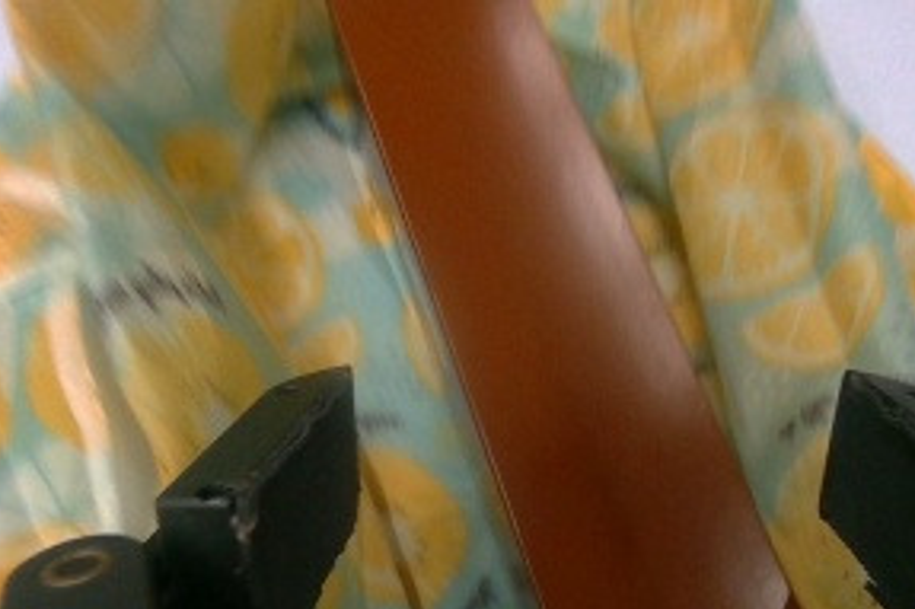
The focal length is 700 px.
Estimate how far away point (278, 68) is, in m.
0.182
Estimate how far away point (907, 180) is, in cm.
20.8
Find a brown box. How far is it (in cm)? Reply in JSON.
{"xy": [581, 416], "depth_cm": 14.1}
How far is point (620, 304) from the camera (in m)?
0.149
